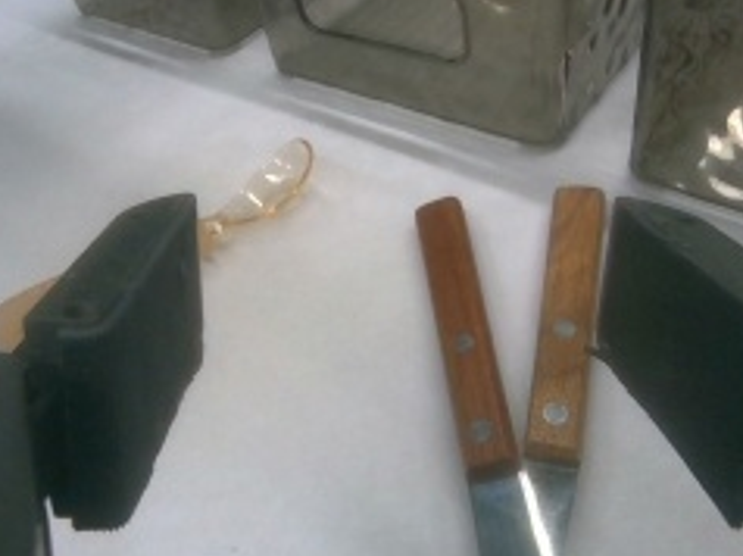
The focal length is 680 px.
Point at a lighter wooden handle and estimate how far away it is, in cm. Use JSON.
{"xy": [488, 451], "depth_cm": 16.1}
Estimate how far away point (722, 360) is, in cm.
7.3
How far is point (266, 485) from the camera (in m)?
0.179
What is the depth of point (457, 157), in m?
0.264
